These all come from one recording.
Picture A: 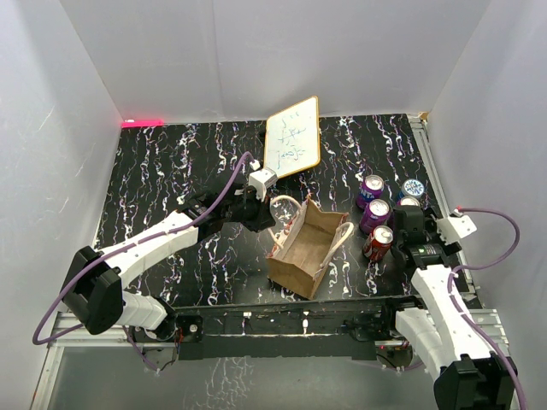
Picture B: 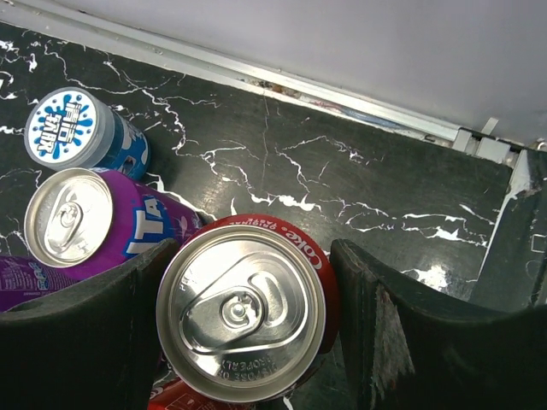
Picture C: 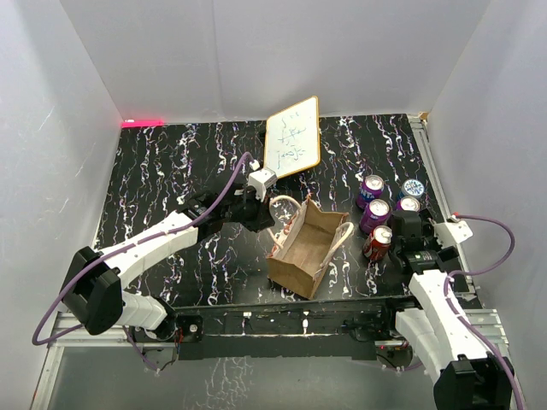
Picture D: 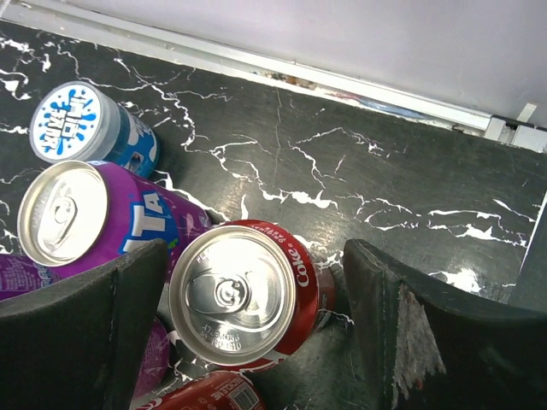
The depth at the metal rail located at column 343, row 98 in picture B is 29.8 centimetres.
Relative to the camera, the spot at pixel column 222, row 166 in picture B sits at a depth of 29.0 centimetres.
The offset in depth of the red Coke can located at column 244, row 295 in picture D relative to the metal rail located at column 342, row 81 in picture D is -15.3 centimetres.
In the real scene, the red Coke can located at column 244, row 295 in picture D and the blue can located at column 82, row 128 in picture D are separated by 18.4 centimetres, point to point.
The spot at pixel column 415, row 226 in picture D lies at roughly 22.8 centimetres from the camera.
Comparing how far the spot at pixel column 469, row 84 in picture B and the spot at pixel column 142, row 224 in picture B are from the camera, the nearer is the spot at pixel column 142, row 224 in picture B.
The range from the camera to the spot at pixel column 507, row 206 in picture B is 24.5 centimetres.
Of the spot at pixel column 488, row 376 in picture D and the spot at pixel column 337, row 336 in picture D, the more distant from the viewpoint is the spot at pixel column 337, row 336 in picture D.
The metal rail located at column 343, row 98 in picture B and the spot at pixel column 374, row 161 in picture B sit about 7.1 centimetres from each other.
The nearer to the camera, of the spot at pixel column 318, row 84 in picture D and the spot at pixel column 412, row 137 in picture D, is the spot at pixel column 412, row 137 in picture D.
